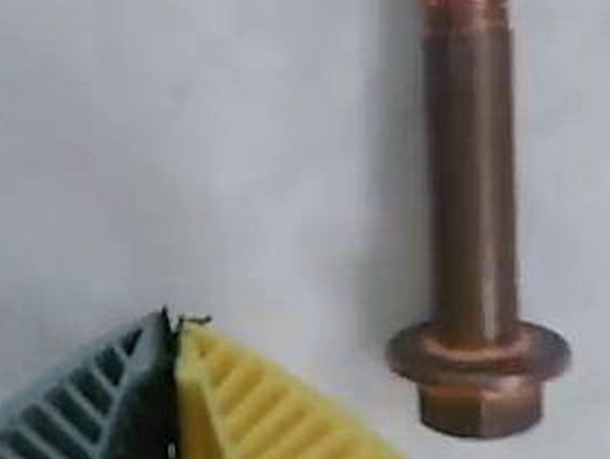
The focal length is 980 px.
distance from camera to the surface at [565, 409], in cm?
16.8
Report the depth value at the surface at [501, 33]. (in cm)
14.6
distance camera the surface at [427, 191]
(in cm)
15.9
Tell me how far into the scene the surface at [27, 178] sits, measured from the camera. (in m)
0.158
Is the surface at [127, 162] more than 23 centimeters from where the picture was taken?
No
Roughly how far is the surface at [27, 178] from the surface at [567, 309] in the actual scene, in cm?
9.0
